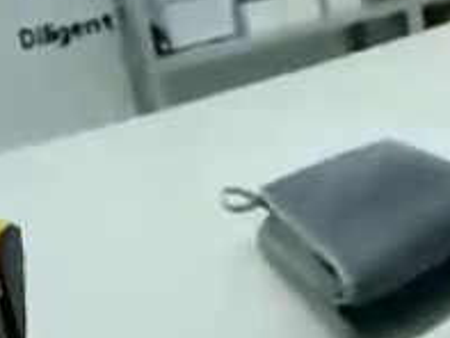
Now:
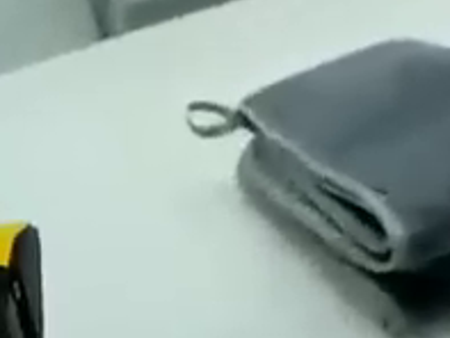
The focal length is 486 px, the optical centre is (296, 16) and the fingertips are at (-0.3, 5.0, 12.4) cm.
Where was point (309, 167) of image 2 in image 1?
[303, 239]
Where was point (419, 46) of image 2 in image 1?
[398, 148]
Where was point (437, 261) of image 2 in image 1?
[373, 300]
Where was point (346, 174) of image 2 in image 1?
[322, 243]
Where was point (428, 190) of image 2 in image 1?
[373, 255]
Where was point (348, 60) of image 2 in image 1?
[345, 157]
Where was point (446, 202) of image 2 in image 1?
[385, 261]
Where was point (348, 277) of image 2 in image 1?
[326, 313]
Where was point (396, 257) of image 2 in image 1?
[346, 296]
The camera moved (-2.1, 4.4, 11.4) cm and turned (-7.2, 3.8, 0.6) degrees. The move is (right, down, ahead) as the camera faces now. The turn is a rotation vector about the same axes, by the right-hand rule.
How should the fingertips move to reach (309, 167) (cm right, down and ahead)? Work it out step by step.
Same point in image 1: (303, 239)
Lens distortion: significant, but it mostly cancels in the depth
Without the rotation = (303, 239) rotated by (7.2, -3.8, -0.6) degrees = (273, 169)
Parallax in x = 273 - 309 = -36 px
Pixels from centre = 273 - 296 = -23 px
Depth = (focal length * move right - pixels from centre * move ahead) / parallax = (486 * (-2.1) - (-23) * 11.4) / (-36) = (-1020.6 - (-262.2)) / (-36) = -758.4 / (-36) = 21.1 cm
Right of the camera: about 0.6 cm
Down from the camera: about 6.8 cm
From the fingertips = (right, down, depth) - fingertips = (0.6, 6.8, 21.1) - (-0.3, 5.0, 12.4) = (0.9, 1.8, 8.7) cm
Would the fingertips close on that exact spot? no
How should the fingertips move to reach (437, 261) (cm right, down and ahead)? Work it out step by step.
Same point in image 1: (373, 300)
Lens distortion: significant, but it mostly cancels in the depth
Without the rotation = (373, 300) rotated by (7.2, -3.8, -0.6) degrees = (339, 221)
Parallax in x = 339 - 437 = -98 px
Pixels from centre = 339 - 296 = 43 px
Depth = (focal length * move right - pixels from centre * move ahead) / parallax = (486 * (-2.1) - 43 * 11.4) / (-98) = (-1020.6 - 490.2) / (-98) = -1510.8 / (-98) = 15.4 cm
Right of the camera: about 5.1 cm
Down from the camera: about 8.8 cm
From the fingertips = (right, down, depth) - fingertips = (5.1, 8.8, 15.4) - (-0.3, 5.0, 12.4) = (5.4, 3.8, 3.0) cm
Would the fingertips close on that exact spot? no
